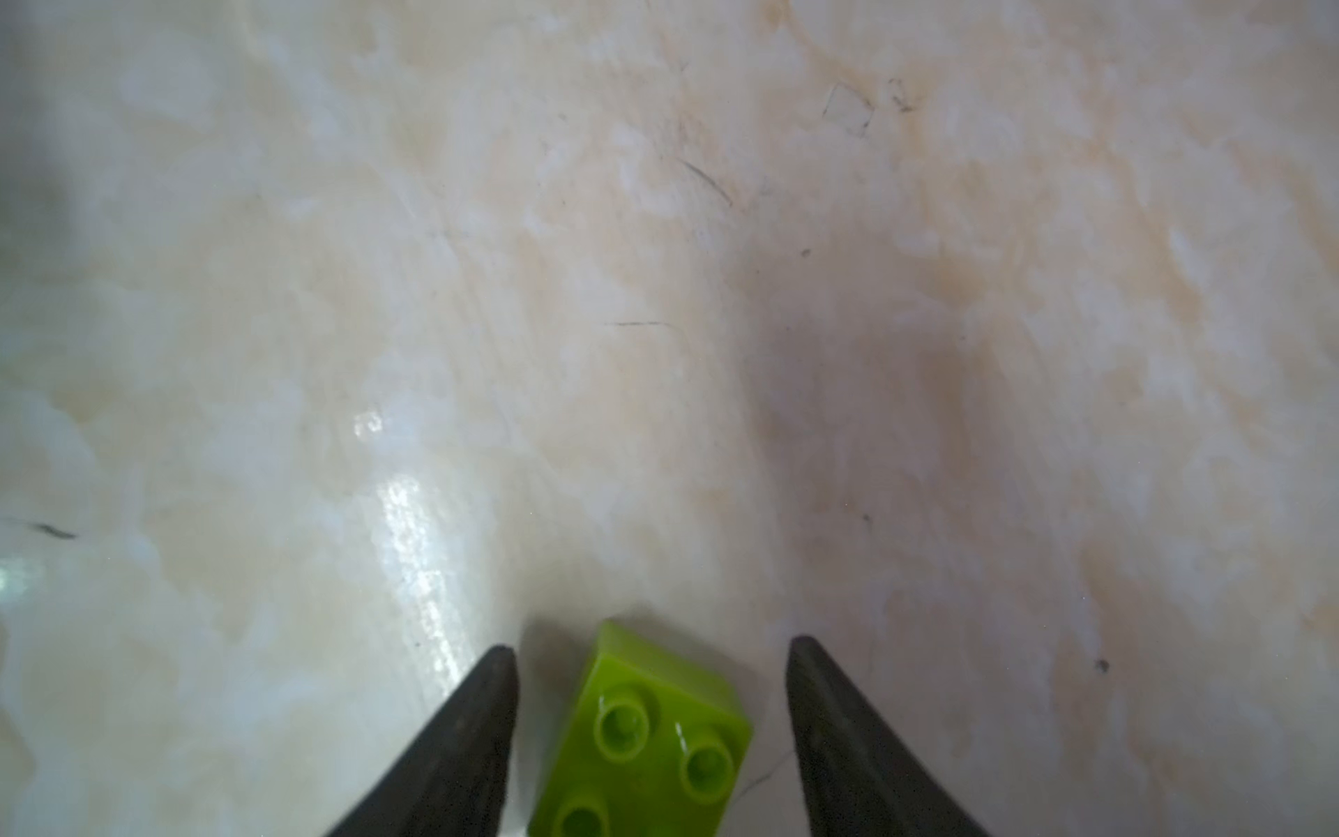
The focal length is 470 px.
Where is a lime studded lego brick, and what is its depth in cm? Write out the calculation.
Position in the image: (657, 734)
Edge pixels: (565, 727), (732, 787)
Size in pixels = √((732 - 565)² + (787 - 727)²) = 177 px
Physical size ≈ 3.1 cm
Depth = focal length · physical size / size in pixels = 470 · 3.1 / 177 = 8.2 cm
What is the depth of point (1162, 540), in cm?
11.7
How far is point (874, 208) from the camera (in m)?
0.12
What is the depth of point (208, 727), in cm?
9.6
